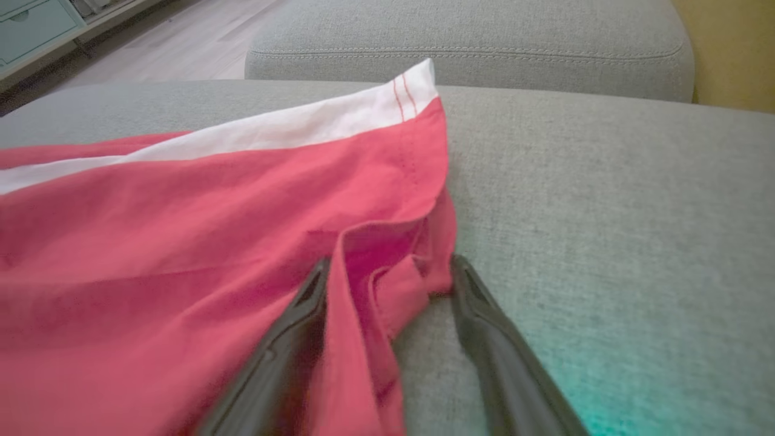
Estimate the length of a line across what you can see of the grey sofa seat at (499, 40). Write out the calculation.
True size ≈ 51.1 cm
Edges: (260, 28), (691, 51)
Size in pixels = √((691 - 260)² + (51 - 28)²) = 432 px
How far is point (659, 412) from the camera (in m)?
0.069
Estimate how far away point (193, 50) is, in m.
1.416
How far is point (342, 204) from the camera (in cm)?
10.7
